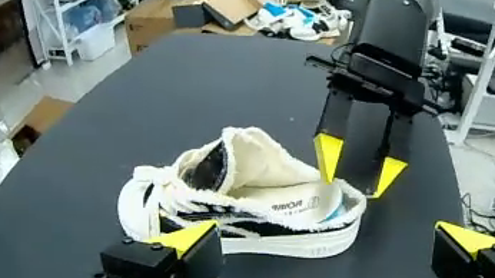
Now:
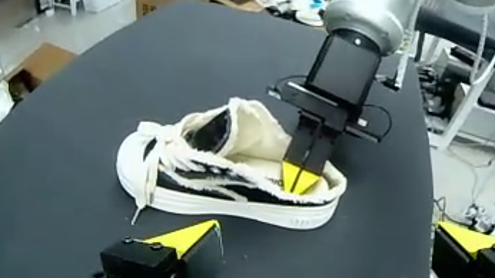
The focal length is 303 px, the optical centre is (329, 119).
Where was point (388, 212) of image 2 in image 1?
[415, 223]
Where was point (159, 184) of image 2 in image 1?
[163, 230]
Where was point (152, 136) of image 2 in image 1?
[150, 181]
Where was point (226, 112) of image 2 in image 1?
[221, 145]
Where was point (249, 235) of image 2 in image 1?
[268, 271]
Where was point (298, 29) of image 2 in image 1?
[294, 46]
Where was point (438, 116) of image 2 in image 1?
[449, 112]
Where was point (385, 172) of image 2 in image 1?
[405, 180]
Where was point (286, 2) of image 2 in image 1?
[278, 21]
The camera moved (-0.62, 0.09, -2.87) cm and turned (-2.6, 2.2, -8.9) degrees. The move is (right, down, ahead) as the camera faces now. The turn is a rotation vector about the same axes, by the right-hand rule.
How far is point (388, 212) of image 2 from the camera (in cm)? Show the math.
Match in image 1: (415, 223)
Lens distortion: too large to triangulate
Depth ≈ 36.5 cm
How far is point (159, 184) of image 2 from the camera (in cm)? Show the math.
Match in image 1: (163, 230)
Lens distortion: too large to triangulate
Depth ≈ 28.2 cm
